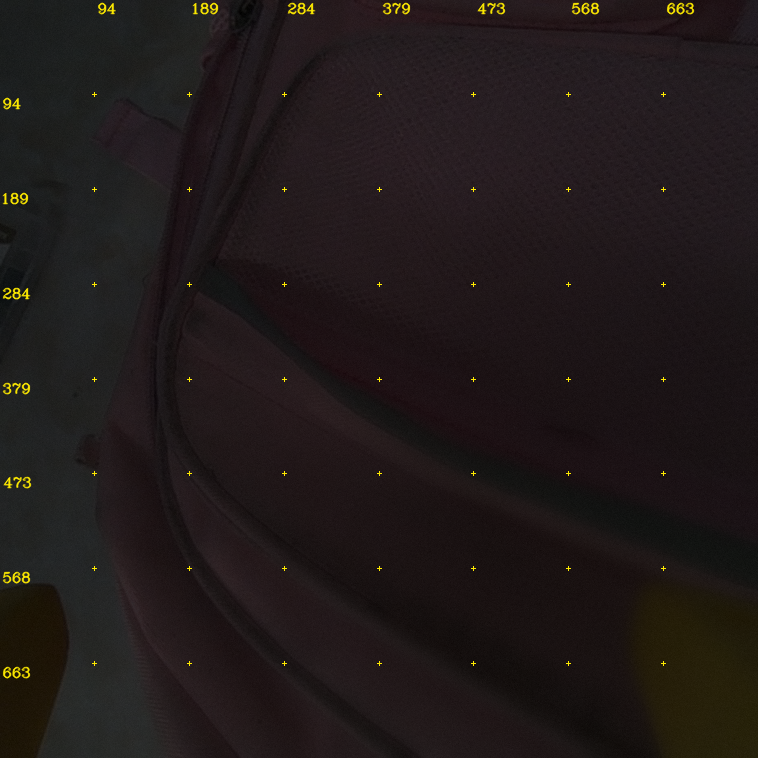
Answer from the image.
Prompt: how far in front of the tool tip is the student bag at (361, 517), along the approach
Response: Roughly 51 mm

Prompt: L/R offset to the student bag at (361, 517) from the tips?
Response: Right by 3 mm

